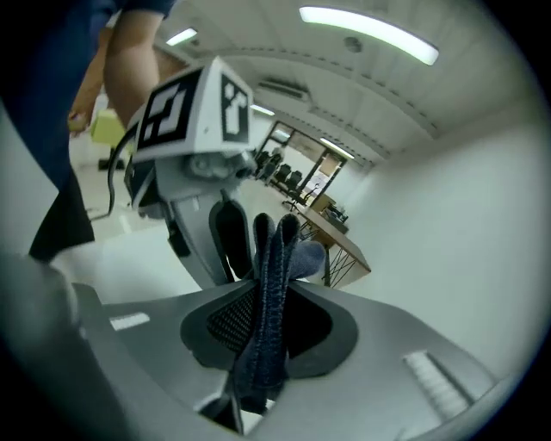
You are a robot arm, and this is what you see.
Q: How far away does the point at (181, 207) sit from the point where this was shot? Give it in centimeters.
A: 8.3 centimeters
Q: depth check: the point at (386, 246) beyond the point at (278, 279)? Answer yes or no.
A: yes
Q: Does the point at (358, 230) or the point at (385, 256) sit farther from the camera?
A: the point at (358, 230)
Q: is the point at (195, 217) nearer to camera compared to the point at (159, 173)
Answer yes or no.
A: no
Q: Now find how far the point at (181, 207) is from the point at (278, 279). Give it in centimeters.
A: 8.8 centimeters
Q: How far is the point at (386, 246) to the point at (159, 173)? Give it in centimeters.
A: 169.8 centimeters
